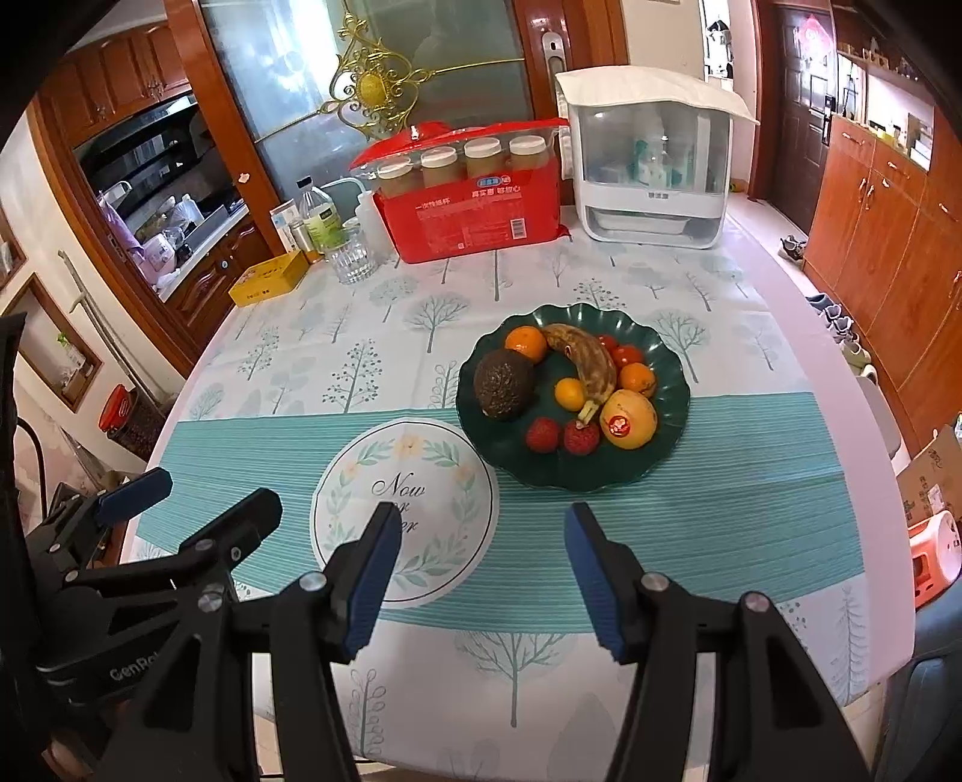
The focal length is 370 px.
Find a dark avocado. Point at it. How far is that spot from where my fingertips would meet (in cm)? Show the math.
Where the fingertips would meet: pixel (485, 514), depth ≈ 12.9 cm
Dark avocado: pixel (502, 376), depth ≈ 34.5 cm
Forward = object depth - fingertip depth = 34.5 - 12.9 = 21.6 cm
Right of the fingertips ≈ 1.8 cm
Down from the fingertips ≈ -7.2 cm
Total distance = √(forward² + right² + down²) = √(21.6² + 1.8² + (-7.2)²) = 22.8 cm
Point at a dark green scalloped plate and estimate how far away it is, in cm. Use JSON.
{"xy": [499, 441], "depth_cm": 35.2}
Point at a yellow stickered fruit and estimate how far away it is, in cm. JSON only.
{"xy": [629, 419], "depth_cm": 29.7}
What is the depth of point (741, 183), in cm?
204.1
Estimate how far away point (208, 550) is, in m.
0.09
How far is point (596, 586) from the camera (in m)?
0.09
